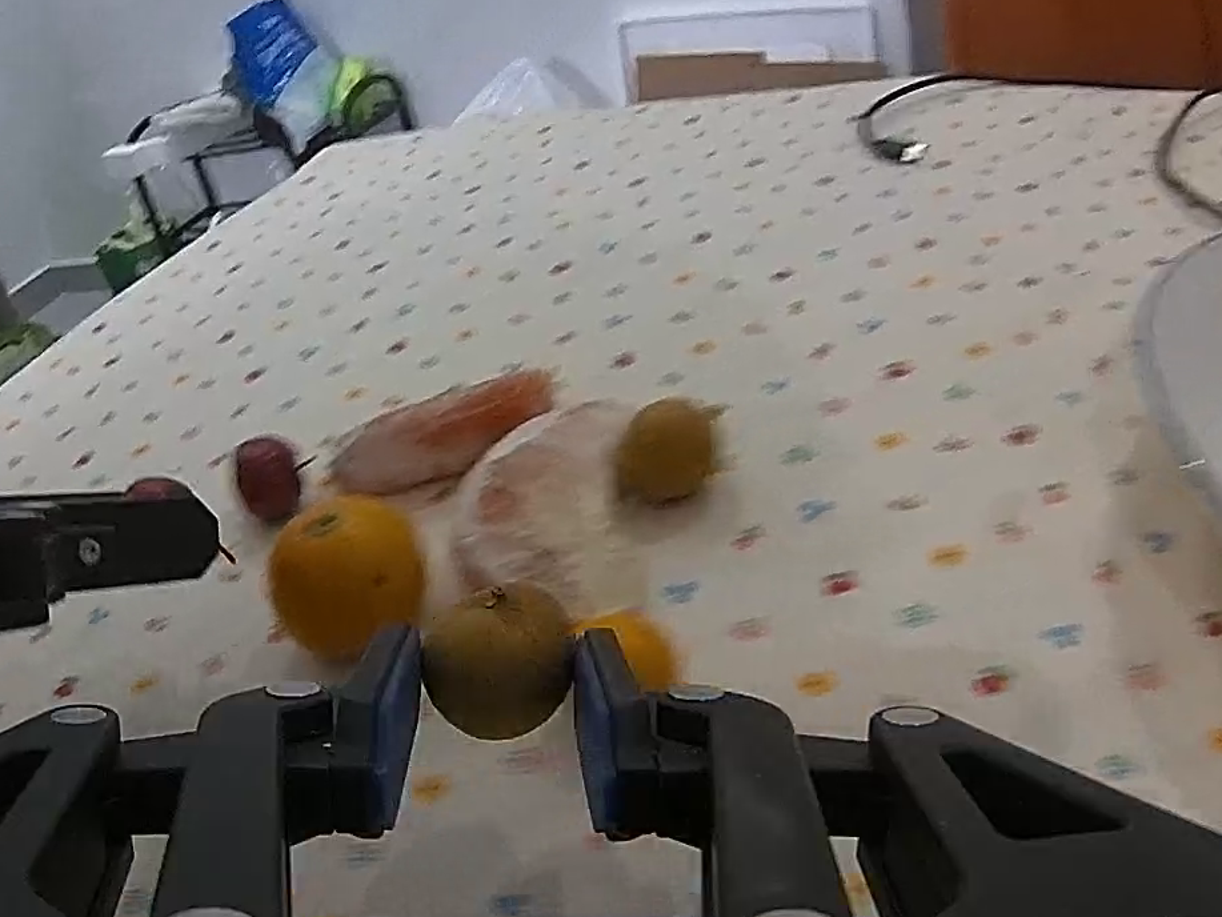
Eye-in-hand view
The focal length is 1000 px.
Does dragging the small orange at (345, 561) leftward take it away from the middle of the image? yes
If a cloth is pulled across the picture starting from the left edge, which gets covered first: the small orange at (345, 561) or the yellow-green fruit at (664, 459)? the small orange
